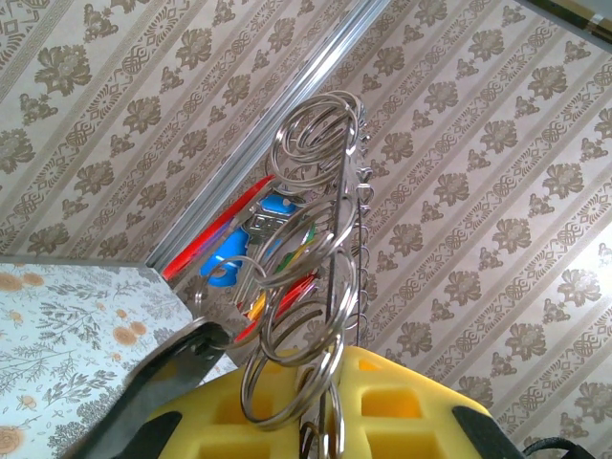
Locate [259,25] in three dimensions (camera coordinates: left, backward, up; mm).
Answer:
(88, -657, 364)

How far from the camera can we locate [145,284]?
779 mm

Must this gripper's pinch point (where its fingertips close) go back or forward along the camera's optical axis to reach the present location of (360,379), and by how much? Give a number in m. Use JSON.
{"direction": "back", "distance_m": 0.020}

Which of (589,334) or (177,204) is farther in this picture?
(177,204)

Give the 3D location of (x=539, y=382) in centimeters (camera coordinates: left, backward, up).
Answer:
(-41.2, -65.9, -27.2)

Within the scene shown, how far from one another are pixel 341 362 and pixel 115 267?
0.781m

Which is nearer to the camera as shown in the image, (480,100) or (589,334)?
(589,334)

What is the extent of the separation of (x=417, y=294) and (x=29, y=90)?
0.696 meters

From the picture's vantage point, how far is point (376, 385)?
71mm

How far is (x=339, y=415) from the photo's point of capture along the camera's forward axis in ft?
0.203

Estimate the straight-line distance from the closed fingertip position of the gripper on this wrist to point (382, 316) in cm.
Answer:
68.8

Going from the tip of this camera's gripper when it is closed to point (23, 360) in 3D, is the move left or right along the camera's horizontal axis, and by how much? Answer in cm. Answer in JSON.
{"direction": "left", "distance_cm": 34.9}

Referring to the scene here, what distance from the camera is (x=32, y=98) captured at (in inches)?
18.41

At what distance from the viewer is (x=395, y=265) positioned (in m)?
0.756

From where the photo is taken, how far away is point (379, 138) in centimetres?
79.8

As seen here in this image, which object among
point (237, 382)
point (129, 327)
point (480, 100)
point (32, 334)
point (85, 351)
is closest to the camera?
point (237, 382)

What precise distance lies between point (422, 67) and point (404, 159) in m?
0.203

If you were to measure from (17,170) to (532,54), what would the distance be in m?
0.911

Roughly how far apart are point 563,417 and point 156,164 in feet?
2.830

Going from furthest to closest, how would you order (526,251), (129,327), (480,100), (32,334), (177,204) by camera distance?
(177,204) > (480,100) > (526,251) > (129,327) > (32,334)

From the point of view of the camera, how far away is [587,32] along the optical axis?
0.703 meters

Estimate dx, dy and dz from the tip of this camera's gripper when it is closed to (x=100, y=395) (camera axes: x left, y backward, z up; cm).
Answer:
(27.5, -39.0, -18.2)

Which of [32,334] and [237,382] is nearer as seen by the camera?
[237,382]

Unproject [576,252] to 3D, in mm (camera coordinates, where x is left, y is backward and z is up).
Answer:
(-482, -666, -41)

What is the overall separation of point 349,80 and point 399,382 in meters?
0.846

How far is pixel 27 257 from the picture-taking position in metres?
0.595

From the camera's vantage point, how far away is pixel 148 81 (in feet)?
1.872
